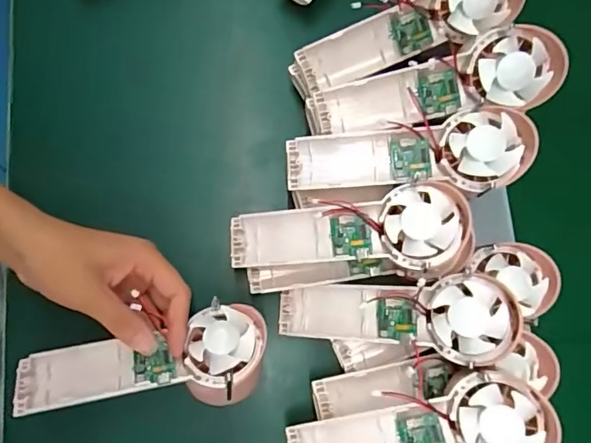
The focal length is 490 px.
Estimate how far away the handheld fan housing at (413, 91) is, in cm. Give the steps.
Opposite edges: (310, 128), (568, 55)
True size ≈ 20.7 cm
Apparent size = √((568 - 310)² + (128 - 55)²) = 268 px
Depth = focal length × true size / apparent size = 490 × 20.7 / 268 = 37.8 cm
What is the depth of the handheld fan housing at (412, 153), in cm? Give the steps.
Opposite edges: (287, 182), (539, 141)
True size ≈ 19.5 cm
Apparent size = √((539 - 287)² + (182 - 141)²) = 255 px
Depth = focal length × true size / apparent size = 490 × 19.5 / 255 = 37.5 cm
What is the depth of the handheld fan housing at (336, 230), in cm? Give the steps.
Opposite edges: (230, 229), (473, 229)
True size ≈ 18.3 cm
Apparent size = 473 - 230 = 243 px
Depth = focal length × true size / apparent size = 490 × 18.3 / 243 = 36.9 cm
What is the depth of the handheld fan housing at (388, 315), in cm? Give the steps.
Opposite edges: (282, 294), (520, 335)
True size ≈ 18.4 cm
Apparent size = √((520 - 282)² + (335 - 294)²) = 242 px
Depth = focal length × true size / apparent size = 490 × 18.4 / 242 = 37.3 cm
